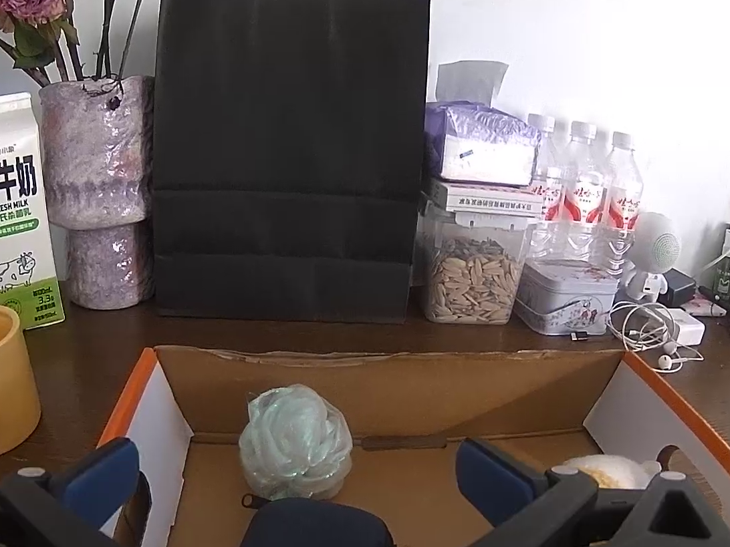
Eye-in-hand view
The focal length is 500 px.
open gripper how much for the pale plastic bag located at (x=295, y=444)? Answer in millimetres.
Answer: 61 mm
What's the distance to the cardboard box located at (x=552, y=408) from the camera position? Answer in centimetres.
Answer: 32.0 cm
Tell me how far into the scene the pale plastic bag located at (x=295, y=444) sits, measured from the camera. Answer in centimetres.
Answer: 24.9 cm
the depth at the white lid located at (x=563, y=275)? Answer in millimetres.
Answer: 475 mm
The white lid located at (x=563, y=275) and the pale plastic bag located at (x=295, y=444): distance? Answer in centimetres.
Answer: 37.8 cm
